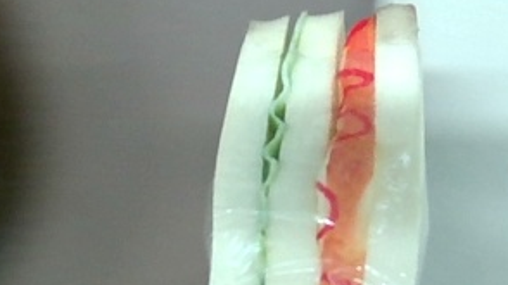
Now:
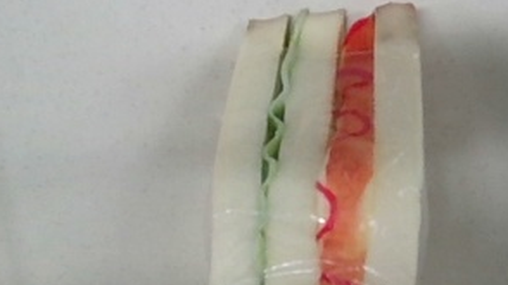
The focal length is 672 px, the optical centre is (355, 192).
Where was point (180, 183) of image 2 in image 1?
out of view
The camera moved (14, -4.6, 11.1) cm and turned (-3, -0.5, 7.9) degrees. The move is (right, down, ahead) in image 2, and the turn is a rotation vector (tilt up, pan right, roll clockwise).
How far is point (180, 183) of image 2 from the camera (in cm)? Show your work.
In image 1: out of view, so can't triangulate
Depth ≈ 20.6 cm
